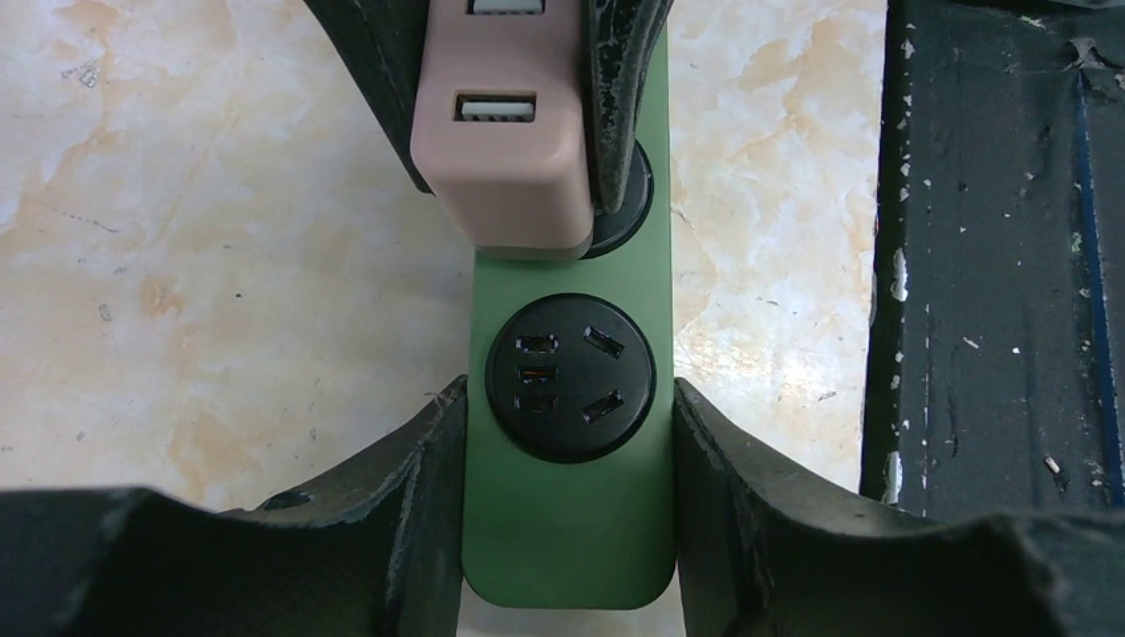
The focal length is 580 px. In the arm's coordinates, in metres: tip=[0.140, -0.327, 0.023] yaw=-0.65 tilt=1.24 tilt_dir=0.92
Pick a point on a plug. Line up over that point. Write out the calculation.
Plug: pixel (498, 136)
Where the gripper would land: (571, 393)
Offset right in the image ≈ -0.012 m
Offset up in the image ≈ 0.020 m
Image right, in the arm's axes = (cos(yaw), sin(yaw)) = (cos(-0.65), sin(-0.65)) = (0.796, -0.605)
Image up, in the arm's axes = (-sin(yaw), cos(yaw)) = (0.605, 0.796)
Move = offset right · image right + offset up · image up = -0.012 · (0.796, -0.605) + 0.020 · (0.605, 0.796) = (0.003, 0.023) m
New position = tip + move = (0.140, -0.327) + (0.003, 0.023) = (0.143, -0.304) m
Distance to move = √(0.003² + 0.023²) = 0.023 m
Lined up already (within 0.02 m)? 0.023 ≥ 0.02, so no
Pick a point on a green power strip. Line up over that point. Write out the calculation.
Green power strip: pixel (568, 536)
Where the gripper would land: (571, 393)
Offset right in the image ≈ 0.000 m
Offset up in the image ≈ -0.035 m
Image right, in the arm's axes = (cos(yaw), sin(yaw)) = (cos(-0.65), sin(-0.65)) = (0.796, -0.605)
Image up, in the arm's axes = (-sin(yaw), cos(yaw)) = (0.605, 0.796)
Move = offset right · image right + offset up · image up = 0.000 · (0.796, -0.605) + (-0.035) · (0.605, 0.796) = (-0.021, -0.028) m
New position = tip + move = (0.140, -0.327) + (-0.021, -0.028) = (0.119, -0.355) m
Distance to move = √((-0.021)² + (-0.028)²) = 0.035 m
Lined up already (within 0.02 m)? 0.035 ≥ 0.02, so no
